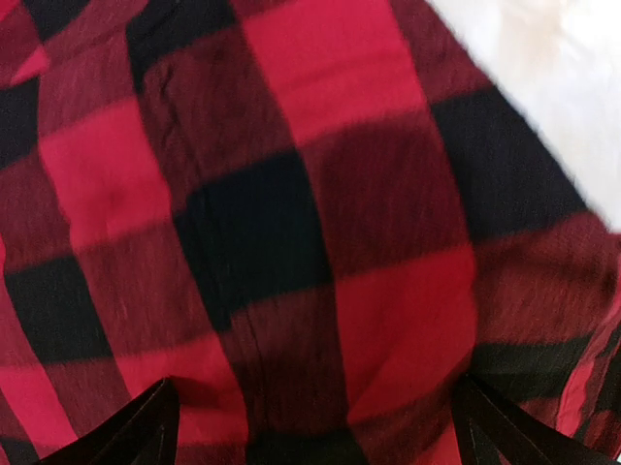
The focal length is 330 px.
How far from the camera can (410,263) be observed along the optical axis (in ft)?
0.296

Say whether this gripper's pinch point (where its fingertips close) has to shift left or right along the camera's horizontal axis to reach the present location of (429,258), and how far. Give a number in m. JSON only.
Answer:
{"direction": "right", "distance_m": 0.032}

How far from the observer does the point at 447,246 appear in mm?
90

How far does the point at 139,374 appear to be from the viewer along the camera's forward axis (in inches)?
3.60

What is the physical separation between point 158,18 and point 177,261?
0.077 m

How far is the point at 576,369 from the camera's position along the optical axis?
0.090 metres

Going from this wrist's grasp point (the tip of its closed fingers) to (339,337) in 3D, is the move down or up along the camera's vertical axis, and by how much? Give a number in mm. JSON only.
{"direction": "up", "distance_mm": 22}

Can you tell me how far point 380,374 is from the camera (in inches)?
3.61

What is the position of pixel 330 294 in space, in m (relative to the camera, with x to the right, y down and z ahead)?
(0.005, 0.017, 0.090)

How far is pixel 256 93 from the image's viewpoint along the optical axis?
0.283 ft

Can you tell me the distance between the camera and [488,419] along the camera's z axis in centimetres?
7.0

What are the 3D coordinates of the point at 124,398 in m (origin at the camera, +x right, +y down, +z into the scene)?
(-0.065, 0.058, 0.092)

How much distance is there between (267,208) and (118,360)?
2.80 inches

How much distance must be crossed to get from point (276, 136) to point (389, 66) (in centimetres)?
3.9

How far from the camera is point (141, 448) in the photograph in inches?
2.61

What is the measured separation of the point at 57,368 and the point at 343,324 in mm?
106

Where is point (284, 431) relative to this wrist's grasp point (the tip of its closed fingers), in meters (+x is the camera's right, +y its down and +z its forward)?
(-0.010, 0.012, 0.000)

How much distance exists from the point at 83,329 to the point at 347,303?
0.087m

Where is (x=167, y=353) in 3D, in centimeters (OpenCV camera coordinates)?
(-4.5, 3.8, 9.1)

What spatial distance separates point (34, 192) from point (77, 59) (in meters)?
0.048

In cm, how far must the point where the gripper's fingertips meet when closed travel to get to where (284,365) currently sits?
1.6

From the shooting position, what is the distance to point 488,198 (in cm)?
9.0
